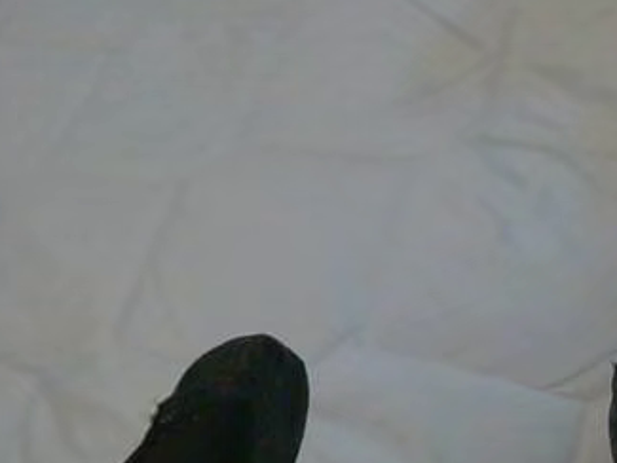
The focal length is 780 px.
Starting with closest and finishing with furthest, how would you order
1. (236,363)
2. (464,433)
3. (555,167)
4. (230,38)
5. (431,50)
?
(236,363)
(464,433)
(555,167)
(431,50)
(230,38)

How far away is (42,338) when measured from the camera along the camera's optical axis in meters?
0.34

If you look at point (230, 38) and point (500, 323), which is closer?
point (500, 323)

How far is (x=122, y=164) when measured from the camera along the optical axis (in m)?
0.39

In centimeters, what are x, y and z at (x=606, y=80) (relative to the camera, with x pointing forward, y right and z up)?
(32.5, 12.7, 6.4)

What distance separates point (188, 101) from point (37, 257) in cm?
10.4

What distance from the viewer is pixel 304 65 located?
38.6 cm

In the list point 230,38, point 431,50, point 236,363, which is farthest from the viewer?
point 230,38

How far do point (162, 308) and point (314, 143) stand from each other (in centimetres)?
10.0

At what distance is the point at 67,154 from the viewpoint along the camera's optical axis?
15.92 inches

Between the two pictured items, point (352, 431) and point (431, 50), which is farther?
point (431, 50)

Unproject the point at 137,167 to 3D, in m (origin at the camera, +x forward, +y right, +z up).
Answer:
(0.383, -0.080, 0.029)

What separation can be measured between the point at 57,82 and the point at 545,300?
0.948 ft

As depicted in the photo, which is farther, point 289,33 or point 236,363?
point 289,33

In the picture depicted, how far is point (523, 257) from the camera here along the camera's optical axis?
29.6 centimetres

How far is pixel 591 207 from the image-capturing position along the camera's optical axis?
29.8cm

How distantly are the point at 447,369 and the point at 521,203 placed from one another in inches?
2.95

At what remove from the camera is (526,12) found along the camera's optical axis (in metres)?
0.36

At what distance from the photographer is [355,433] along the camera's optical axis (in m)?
0.28

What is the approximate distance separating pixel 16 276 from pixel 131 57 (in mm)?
134

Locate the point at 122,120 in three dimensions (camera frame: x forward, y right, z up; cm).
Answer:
(40.6, -9.2, 5.4)

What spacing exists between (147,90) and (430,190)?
0.17 m

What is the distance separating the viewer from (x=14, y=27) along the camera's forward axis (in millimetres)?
480
